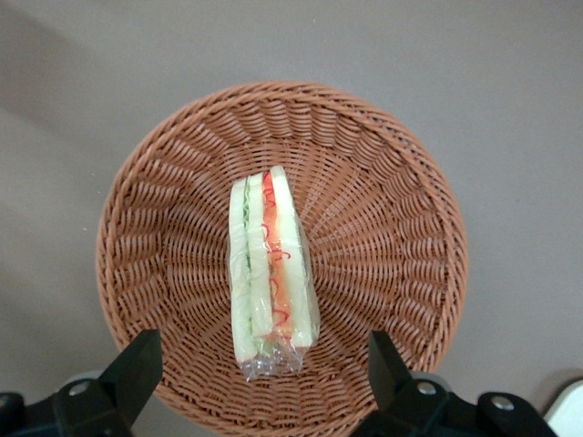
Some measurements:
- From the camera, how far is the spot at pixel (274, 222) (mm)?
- 248 mm
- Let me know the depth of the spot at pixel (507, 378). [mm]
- 335 mm
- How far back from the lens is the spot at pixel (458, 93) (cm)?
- 31.0 cm
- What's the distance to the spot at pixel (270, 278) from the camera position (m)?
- 0.225 m
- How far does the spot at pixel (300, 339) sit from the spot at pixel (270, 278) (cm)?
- 4.2 cm
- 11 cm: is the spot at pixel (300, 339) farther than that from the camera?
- yes
